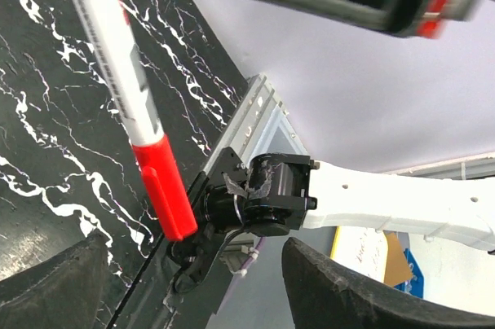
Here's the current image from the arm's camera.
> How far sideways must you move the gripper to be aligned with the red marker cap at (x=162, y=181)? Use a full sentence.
The side offset from the fingertips to the red marker cap at (x=162, y=181) works out to 0.009m to the left.
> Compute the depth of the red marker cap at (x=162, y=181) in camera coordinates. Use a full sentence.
Seen from the camera, the red marker cap at (x=162, y=181) lies at a depth of 0.112m.
